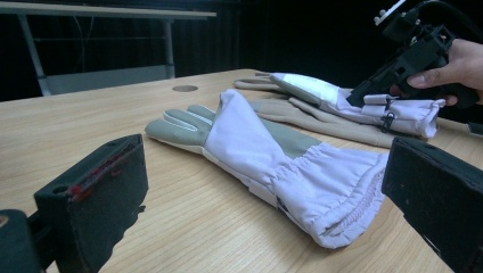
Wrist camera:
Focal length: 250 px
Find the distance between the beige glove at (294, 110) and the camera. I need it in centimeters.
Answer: 37.5
